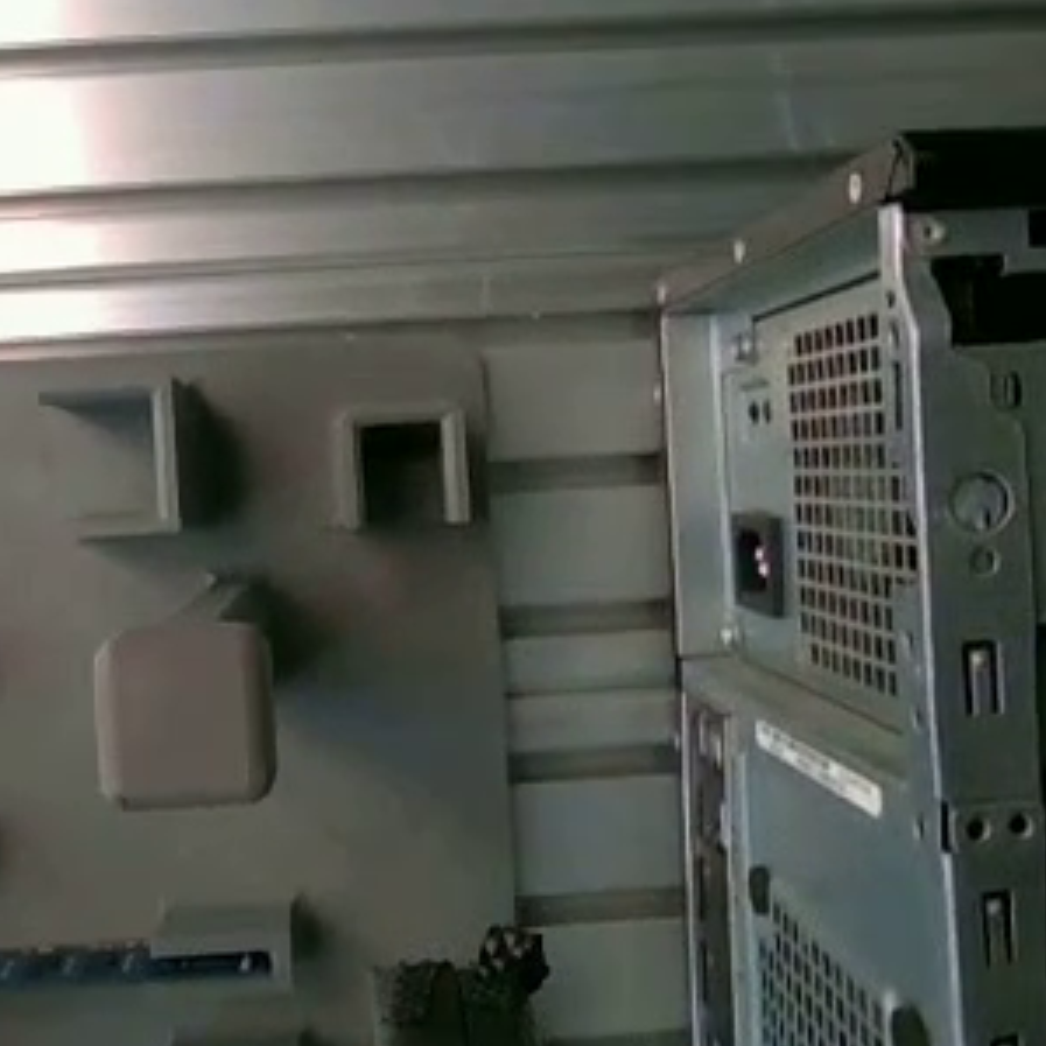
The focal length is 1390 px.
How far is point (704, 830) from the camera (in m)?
0.355
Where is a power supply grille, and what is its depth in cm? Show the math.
Location: (851, 529)
Opposite edges: (846, 320), (859, 684)
Apparent size = √((859 − 846)² + (684 − 320)²) = 364 px
Actual size ≈ 7.4 cm
Distance = focal length × actual size / apparent size = 1390 × 7.4 / 364 = 28.3 cm
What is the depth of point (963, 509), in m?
0.209
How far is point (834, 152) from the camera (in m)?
0.380
